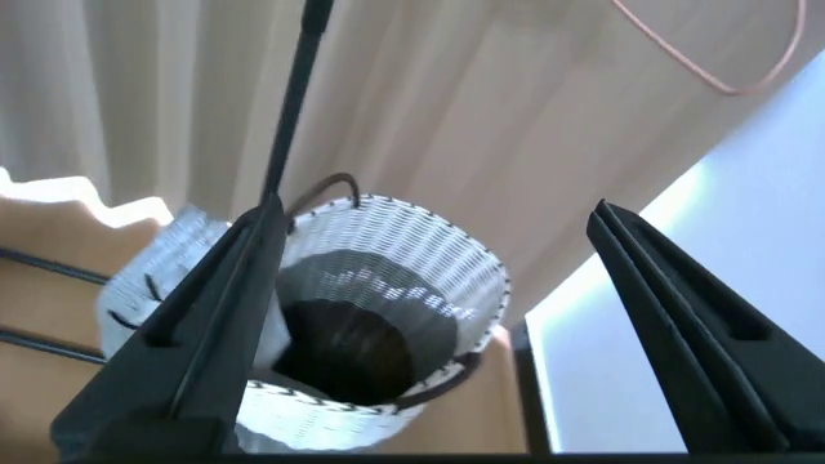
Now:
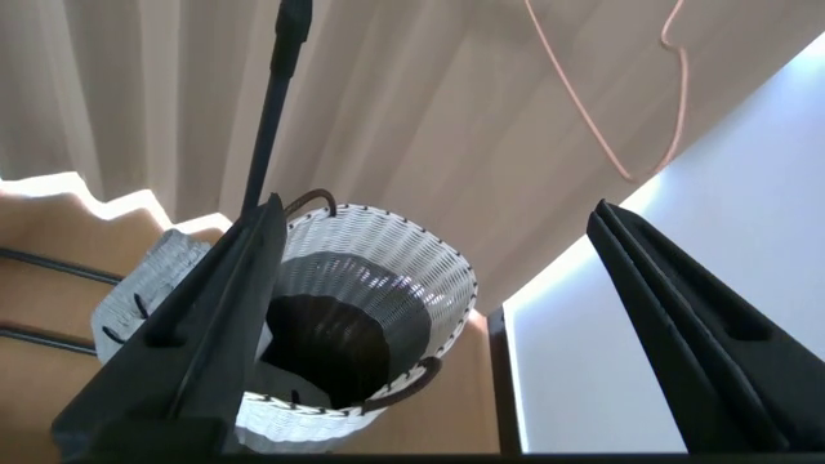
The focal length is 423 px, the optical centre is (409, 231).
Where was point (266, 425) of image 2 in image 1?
[286, 429]
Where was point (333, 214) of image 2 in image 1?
[356, 205]
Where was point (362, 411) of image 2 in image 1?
[396, 409]
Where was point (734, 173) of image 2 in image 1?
[778, 158]
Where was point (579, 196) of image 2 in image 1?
[608, 194]
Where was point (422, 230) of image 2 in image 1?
[449, 224]
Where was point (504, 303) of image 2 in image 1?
[527, 315]
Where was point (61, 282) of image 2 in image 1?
[64, 287]
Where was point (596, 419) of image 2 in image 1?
[642, 432]
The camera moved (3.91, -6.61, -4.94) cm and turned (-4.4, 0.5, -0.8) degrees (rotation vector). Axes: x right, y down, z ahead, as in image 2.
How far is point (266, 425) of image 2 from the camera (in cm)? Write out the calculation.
In image 1: (286, 429)
Lens distortion: small
Without the rotation = (286, 429) rotated by (4.4, -0.5, 0.8) degrees = (284, 389)
Shift in y = 389 - 425 = -36 px
Pixels from centre = 389 - 231 = 158 px
Depth = (focal length · move down - pixels from centre · move ahead) / shift = (423 · (-6.61) - 158 · (-4.94)) / (-36) = (-2796.03 - (-780.52)) / (-36) = -2015.51 / (-36) = 56.0 cm
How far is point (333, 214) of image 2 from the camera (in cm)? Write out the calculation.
In image 1: (356, 205)
Lens distortion: small
Without the rotation = (356, 205) rotated by (4.4, -0.5, 0.8) degrees = (352, 171)
Shift in y = 171 - 214 = -43 px
Pixels from centre = 171 - 231 = -60 px
Depth = (focal length · move down - pixels from centre · move ahead) / shift = (423 · (-6.61) - (-60) · (-4.94)) / (-43) = (-2796.03 - 296.4) / (-43) = -3092.43 / (-43) = 71.9 cm
